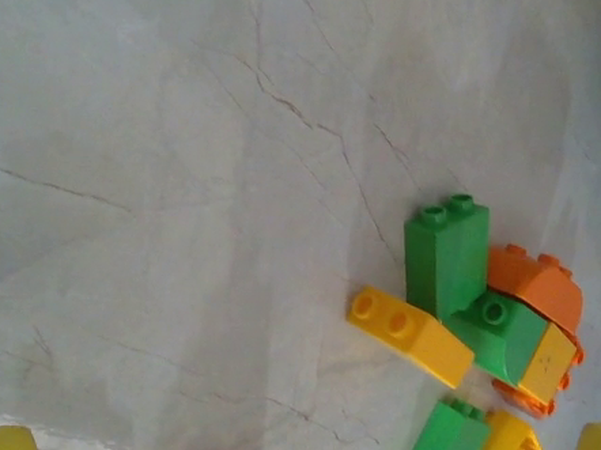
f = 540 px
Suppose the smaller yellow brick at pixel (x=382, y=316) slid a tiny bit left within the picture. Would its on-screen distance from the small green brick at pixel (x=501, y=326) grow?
Yes
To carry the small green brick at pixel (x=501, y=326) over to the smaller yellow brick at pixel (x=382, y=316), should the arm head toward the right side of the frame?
No
